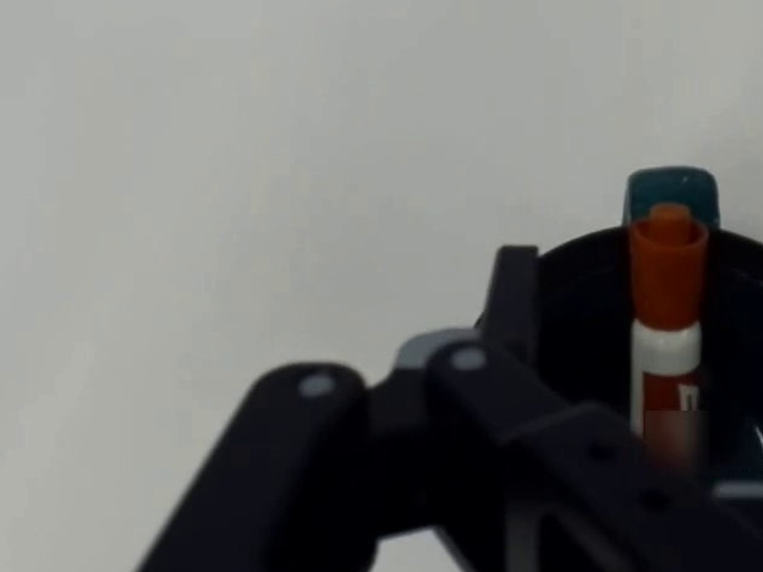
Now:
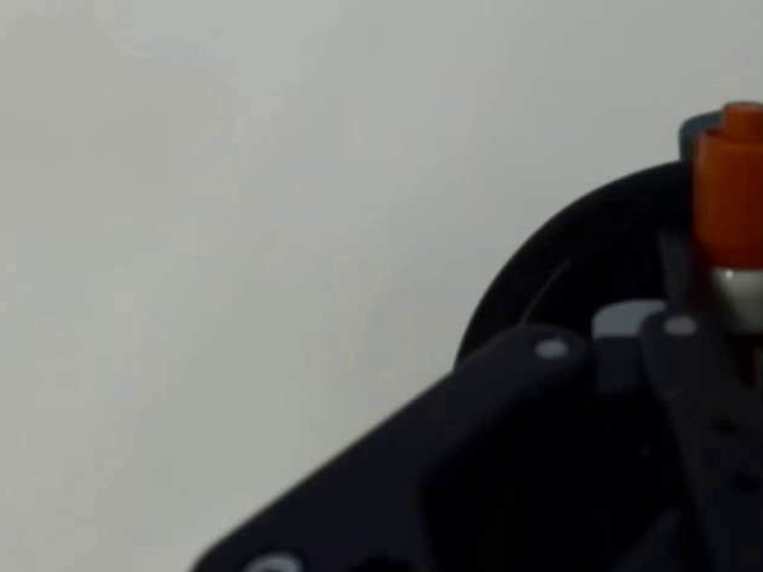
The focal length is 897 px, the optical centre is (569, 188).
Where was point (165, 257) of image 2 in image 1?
[142, 225]
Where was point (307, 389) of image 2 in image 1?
[284, 354]
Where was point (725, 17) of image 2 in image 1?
[656, 27]
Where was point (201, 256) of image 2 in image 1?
[176, 226]
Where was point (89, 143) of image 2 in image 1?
[55, 106]
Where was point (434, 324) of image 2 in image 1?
[396, 300]
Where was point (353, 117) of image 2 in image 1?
[316, 99]
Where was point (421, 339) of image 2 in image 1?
[384, 312]
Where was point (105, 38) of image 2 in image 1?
out of view
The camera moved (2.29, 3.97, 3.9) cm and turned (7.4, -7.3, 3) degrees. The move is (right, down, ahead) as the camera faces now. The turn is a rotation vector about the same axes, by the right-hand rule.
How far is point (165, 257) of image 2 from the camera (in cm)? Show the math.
Same point in image 1: (142, 225)
Lens distortion: small
With the camera's turn undone = (142, 225) rotated by (-7.4, 7.3, -3) degrees = (275, 356)
Shift in x = 275 - 165 = 110 px
Pixels from centre = 275 - 569 = -294 px
Depth = (focal length * move right - pixels from centre * move ahead) / shift = (897 * 2.29 - (-294) * 3.9) / 110 = (2054.13 - (-1146.6)) / 110 = 3200.73 / 110 = 29.1 cm
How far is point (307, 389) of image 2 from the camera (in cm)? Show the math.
Same point in image 1: (284, 354)
Lens distortion: small
With the camera's turn undone = (284, 354) rotated by (-7.4, 7.3, -3) degrees = (410, 482)
Shift in x = 410 - 307 = 103 px
Pixels from centre = 410 - 569 = -159 px
Depth = (focal length * move right - pixels from centre * move ahead) / shift = (897 * 2.29 - (-159) * 3.9) / 103 = (2054.13 - (-620.1)) / 103 = 2674.23 / 103 = 26.0 cm
